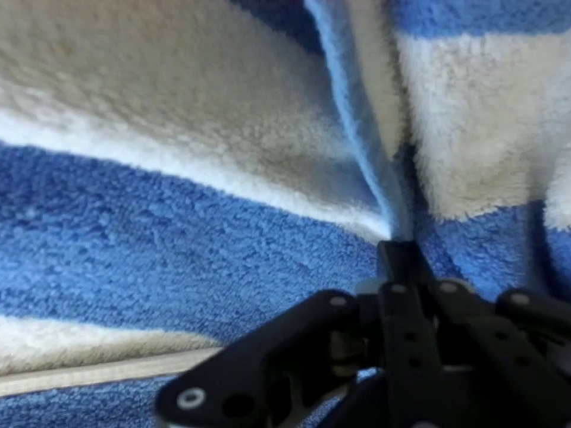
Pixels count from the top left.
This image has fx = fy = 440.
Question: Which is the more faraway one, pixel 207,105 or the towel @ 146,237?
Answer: The towel @ 146,237

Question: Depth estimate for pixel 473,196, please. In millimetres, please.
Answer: 167 mm

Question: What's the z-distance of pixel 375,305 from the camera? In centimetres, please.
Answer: 12.5 cm

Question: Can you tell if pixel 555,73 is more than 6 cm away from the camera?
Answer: Yes

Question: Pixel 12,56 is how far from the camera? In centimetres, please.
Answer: 8.3 cm

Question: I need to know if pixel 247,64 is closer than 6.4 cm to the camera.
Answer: No

